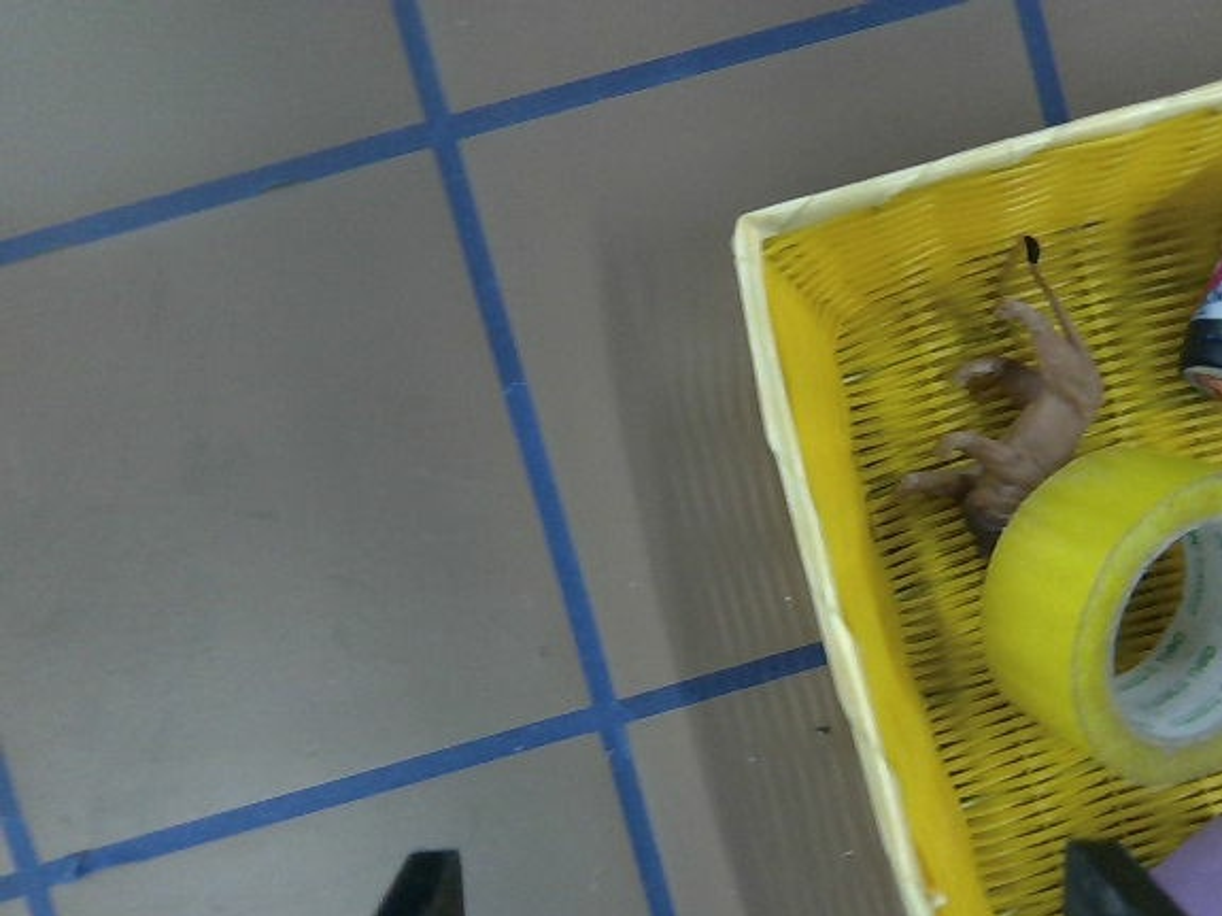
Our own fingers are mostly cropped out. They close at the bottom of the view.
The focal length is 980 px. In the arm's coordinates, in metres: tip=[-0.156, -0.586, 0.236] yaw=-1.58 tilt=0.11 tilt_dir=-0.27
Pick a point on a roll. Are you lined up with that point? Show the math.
Roll: at (1174, 717)
Where the gripper would land: (702, 660)
Error right in the picture ~ 0.167 m
Error up in the picture ~ -0.017 m
Picture right, in the arm's axes = (cos(yaw), sin(yaw)) = (cos(-1.58), sin(-1.58)) = (-0.009, -1.000)
Picture up, in the arm's axes = (-sin(yaw), cos(yaw)) = (1.000, -0.009)
Move = error right * picture right + error up * picture up = 0.167 * (-0.009, -1.000) + (-0.017) * (1.000, -0.009) = (-0.019, -0.167) m
New position = tip + move = (-0.156, -0.586) + (-0.019, -0.167) = (-0.175, -0.753) m
Distance to move = sqrt((-0.019)**2 + (-0.167)**2) = 0.168 m
Lined up (within 0.02 m)? 0.168 >= 0.02, so no
